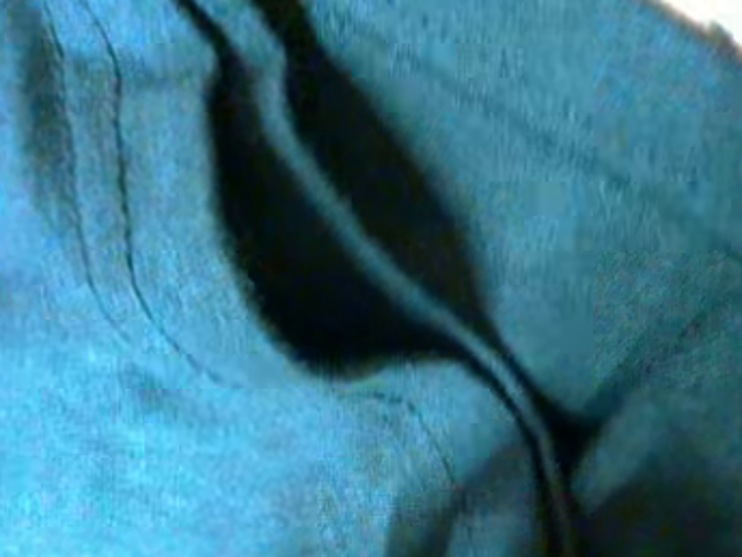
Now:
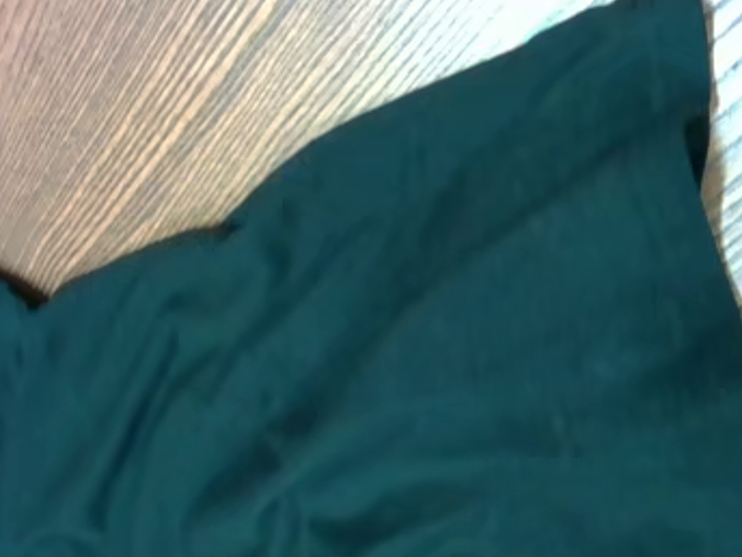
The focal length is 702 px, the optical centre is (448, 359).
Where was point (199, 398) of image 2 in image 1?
out of view
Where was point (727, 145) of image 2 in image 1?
out of view
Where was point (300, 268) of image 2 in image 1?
out of view
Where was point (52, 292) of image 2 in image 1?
out of view
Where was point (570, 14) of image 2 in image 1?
out of view
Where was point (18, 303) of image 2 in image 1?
out of view
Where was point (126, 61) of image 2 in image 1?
out of view
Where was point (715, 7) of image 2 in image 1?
out of view
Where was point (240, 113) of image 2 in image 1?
out of view
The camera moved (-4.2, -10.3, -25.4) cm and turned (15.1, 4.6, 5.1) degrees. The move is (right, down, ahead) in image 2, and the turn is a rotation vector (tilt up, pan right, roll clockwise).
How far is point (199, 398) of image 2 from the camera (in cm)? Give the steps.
In image 1: out of view, so can't triangulate
Depth ≈ 39.0 cm
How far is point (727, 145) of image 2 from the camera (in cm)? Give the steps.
In image 1: out of view, so can't triangulate
Depth ≈ 24.7 cm
